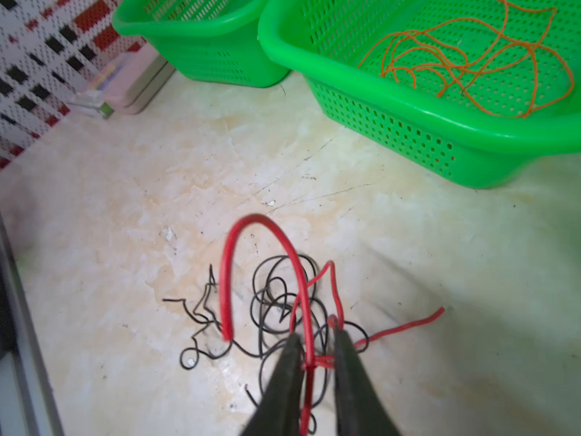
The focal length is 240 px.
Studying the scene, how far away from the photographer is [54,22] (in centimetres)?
48.2

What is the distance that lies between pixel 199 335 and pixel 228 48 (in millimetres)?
276

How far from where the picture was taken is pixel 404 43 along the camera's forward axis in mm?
269

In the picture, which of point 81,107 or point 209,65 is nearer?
point 209,65

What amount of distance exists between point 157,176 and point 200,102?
12.2 centimetres

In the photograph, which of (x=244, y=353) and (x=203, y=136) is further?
(x=203, y=136)

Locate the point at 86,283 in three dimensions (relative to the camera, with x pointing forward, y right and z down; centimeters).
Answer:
(29.2, -22.0, 6.7)

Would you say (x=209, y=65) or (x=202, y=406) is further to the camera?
(x=209, y=65)

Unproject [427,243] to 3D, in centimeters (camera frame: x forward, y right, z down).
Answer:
(17.7, 10.6, 1.8)

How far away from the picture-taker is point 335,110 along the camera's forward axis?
23.7cm

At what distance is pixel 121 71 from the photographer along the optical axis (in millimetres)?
433

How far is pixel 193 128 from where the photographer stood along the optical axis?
34.7 cm

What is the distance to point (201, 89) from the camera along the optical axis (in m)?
0.384

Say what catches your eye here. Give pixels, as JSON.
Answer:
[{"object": "black cables", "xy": [274, 287]}, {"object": "red cable", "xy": [264, 220]}]

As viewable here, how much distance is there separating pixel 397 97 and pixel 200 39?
25.4 centimetres

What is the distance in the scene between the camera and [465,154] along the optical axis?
0.493ft

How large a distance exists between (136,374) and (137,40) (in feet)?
2.081

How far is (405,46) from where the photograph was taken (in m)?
0.267
